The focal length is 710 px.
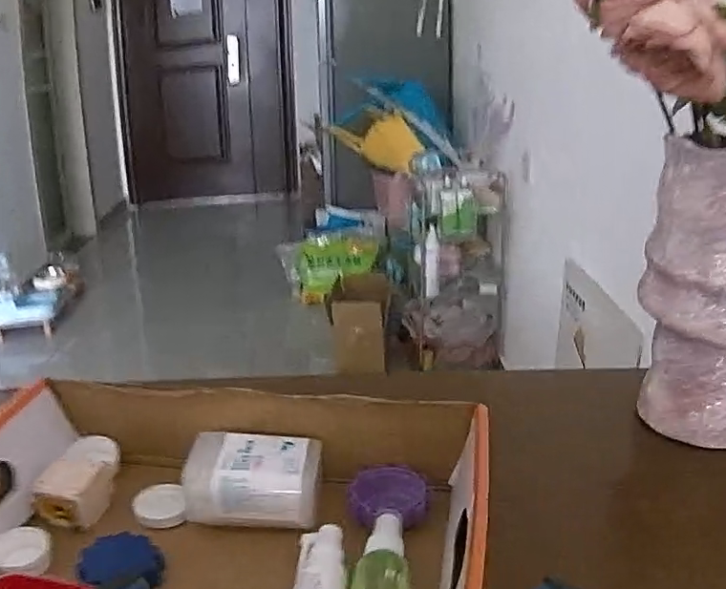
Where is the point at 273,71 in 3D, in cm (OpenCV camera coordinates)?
(-58.5, -152.2, 461.0)

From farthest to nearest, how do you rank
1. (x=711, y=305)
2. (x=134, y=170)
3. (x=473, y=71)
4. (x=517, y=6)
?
(x=134, y=170)
(x=473, y=71)
(x=517, y=6)
(x=711, y=305)

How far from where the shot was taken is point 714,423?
1.691 ft

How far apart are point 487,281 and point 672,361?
5.406 ft

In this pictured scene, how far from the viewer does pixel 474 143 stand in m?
2.542

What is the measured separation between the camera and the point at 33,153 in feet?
10.937

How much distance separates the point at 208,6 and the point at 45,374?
2979mm

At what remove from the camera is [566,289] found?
1.531 metres

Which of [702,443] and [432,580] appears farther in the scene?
[702,443]

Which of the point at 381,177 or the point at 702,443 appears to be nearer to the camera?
the point at 702,443

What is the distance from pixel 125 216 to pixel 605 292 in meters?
3.971

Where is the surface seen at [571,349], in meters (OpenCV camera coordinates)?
(0.449, 0.110, 1.483)

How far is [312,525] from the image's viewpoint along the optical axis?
1.428ft

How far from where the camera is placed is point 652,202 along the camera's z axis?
113.0cm

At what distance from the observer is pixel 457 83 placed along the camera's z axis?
2.839m

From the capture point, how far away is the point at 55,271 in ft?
10.091

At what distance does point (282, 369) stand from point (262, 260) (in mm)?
1290

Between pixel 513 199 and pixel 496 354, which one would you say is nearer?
pixel 513 199

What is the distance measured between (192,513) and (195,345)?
7.536 ft

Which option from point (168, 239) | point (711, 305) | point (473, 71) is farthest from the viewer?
point (168, 239)

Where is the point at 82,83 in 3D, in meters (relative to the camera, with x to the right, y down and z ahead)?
(-1.642, -1.316, 3.898)

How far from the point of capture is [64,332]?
2.813 m

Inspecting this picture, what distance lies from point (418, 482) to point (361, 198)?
8.942 ft
